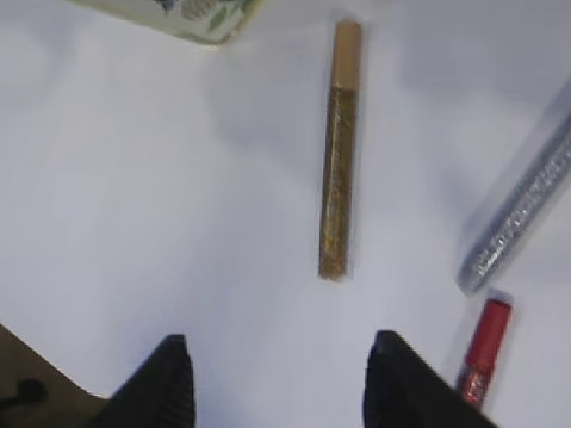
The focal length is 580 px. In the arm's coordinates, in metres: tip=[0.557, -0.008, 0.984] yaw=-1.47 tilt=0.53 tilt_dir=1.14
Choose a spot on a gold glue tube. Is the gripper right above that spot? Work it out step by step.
Gold glue tube: at (347, 45)
Going straight down, the gripper lands at: (439, 218)
Error right in the image ≈ -0.049 m
Error up in the image ≈ 0.084 m
Image right, in the arm's axes = (cos(yaw), sin(yaw)) = (cos(-1.47), sin(-1.47)) = (0.101, -0.995)
Image up, in the arm's axes = (-sin(yaw), cos(yaw)) = (0.995, 0.101)
Move = error right × image right + error up × image up = -0.049 × (0.101, -0.995) + 0.084 × (0.995, 0.101) = (0.079, 0.057) m
New position = tip + move = (0.557, -0.008) + (0.079, 0.057) = (0.636, 0.049) m
Distance to move = √(0.079² + 0.057²) = 0.097 m
Lined up (within 0.02 m)? 0.097 ≥ 0.02, so no
